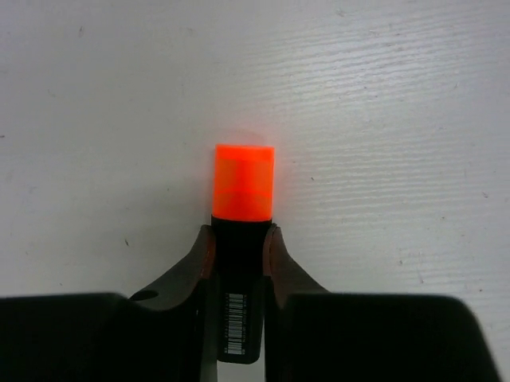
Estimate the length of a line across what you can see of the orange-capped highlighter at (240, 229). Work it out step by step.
Physical span ≈ 10.0 cm
Edge pixels: (235, 362), (244, 146)
Span in the image = √((244 − 235)² + (362 − 146)²) = 216 px
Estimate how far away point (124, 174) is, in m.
0.150
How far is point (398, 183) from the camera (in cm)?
14.5
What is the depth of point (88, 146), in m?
0.148
